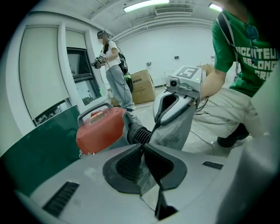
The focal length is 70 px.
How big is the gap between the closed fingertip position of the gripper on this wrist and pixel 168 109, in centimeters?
8.9

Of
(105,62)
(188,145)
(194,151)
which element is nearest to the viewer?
(194,151)

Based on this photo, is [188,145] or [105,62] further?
[105,62]

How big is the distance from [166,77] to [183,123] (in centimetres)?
234.1

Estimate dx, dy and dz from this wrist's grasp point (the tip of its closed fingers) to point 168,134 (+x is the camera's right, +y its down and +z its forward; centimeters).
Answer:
(4.6, -0.8, 1.2)

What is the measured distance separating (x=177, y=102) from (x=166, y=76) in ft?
7.572

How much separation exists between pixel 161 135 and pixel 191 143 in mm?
496

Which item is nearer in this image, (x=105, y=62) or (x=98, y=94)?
(x=105, y=62)

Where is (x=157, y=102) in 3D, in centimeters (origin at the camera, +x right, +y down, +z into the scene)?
(4.4, -2.6, 17.4)

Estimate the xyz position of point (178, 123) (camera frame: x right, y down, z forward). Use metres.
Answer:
(0.078, 0.025, 0.128)

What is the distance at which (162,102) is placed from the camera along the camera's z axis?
173mm

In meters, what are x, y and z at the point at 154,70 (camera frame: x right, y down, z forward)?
(0.510, -1.644, 2.382)

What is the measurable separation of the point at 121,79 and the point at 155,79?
6.436 feet

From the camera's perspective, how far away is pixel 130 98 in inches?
47.64

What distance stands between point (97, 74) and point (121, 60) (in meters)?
0.918

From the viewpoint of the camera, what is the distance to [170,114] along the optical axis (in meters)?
0.136

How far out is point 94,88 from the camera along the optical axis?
5.167 ft

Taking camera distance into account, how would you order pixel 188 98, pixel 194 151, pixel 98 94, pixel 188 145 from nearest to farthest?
pixel 188 98
pixel 194 151
pixel 188 145
pixel 98 94

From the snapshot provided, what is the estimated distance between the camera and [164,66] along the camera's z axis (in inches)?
87.00

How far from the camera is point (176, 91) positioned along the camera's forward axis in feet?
0.580

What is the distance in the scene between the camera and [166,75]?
81.48 inches

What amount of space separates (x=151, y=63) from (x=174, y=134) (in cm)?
290.7

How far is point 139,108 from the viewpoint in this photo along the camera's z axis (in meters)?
1.266

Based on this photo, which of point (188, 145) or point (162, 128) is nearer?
point (162, 128)

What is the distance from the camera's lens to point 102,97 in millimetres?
1449

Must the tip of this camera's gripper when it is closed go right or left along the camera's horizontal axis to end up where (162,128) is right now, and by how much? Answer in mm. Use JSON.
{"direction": "right", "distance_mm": 36}

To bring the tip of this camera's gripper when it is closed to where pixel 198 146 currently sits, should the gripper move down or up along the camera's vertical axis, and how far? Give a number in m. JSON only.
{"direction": "down", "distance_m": 0.203}
